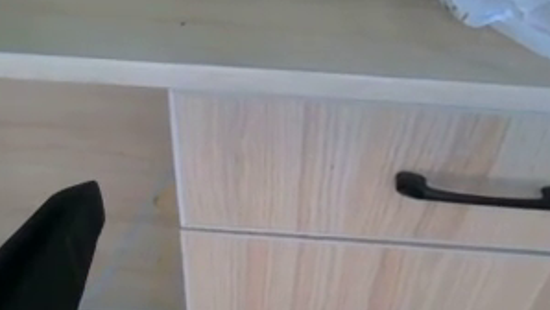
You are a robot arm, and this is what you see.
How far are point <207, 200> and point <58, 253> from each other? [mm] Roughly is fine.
343 millimeters
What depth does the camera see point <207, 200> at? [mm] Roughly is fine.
446 millimeters
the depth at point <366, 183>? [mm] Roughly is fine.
430 millimeters
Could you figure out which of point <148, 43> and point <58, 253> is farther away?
point <148, 43>
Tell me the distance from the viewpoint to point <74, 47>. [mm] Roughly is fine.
391 millimeters
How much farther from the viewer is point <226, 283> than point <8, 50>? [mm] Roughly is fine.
121 millimeters
